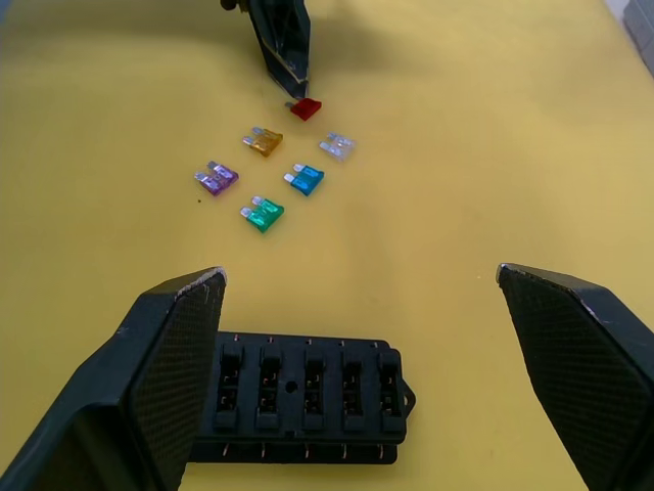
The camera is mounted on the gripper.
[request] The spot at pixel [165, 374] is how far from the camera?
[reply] ~0.066 metres
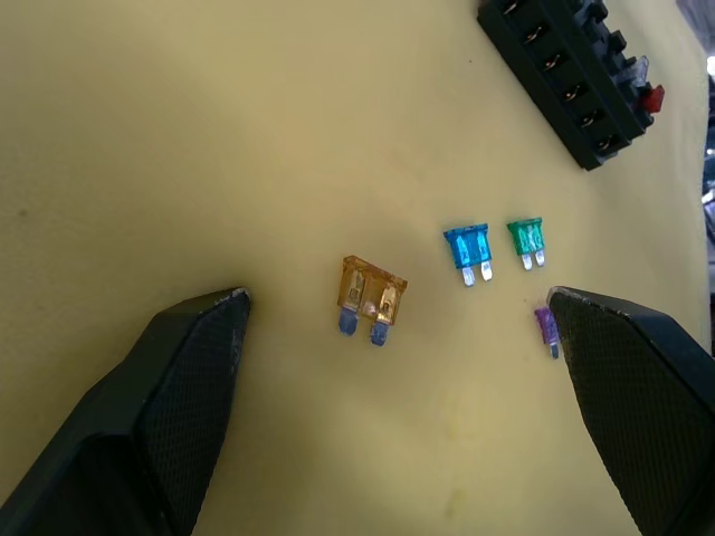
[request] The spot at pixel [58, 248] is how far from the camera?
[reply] ~0.075 metres
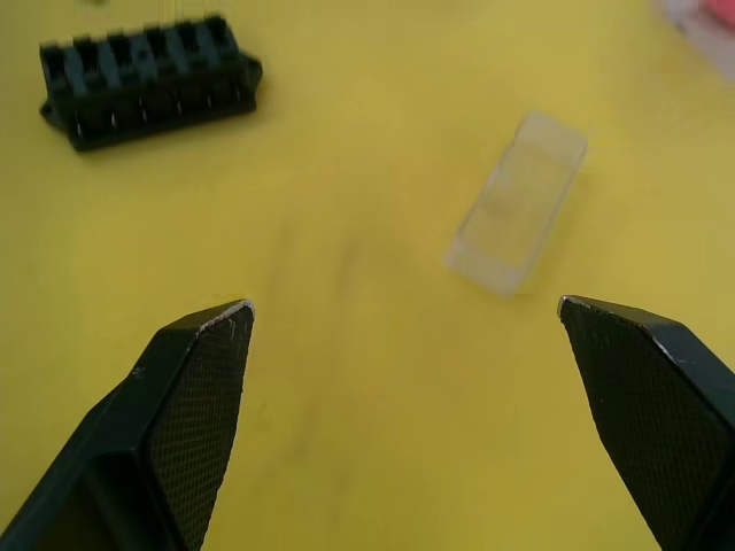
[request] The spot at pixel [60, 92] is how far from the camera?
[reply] ~0.189 metres
